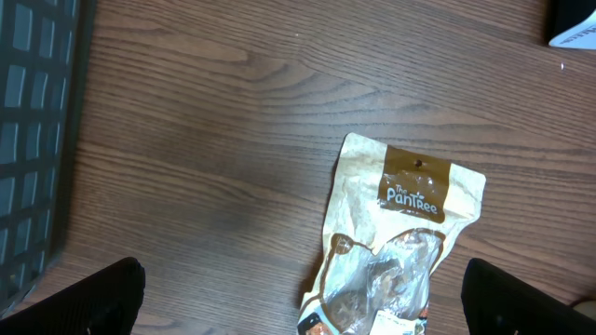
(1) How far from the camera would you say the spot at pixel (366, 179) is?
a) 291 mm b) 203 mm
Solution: a
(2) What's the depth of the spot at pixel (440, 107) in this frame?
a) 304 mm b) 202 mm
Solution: a
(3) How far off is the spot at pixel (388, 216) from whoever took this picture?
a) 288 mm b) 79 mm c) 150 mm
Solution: a
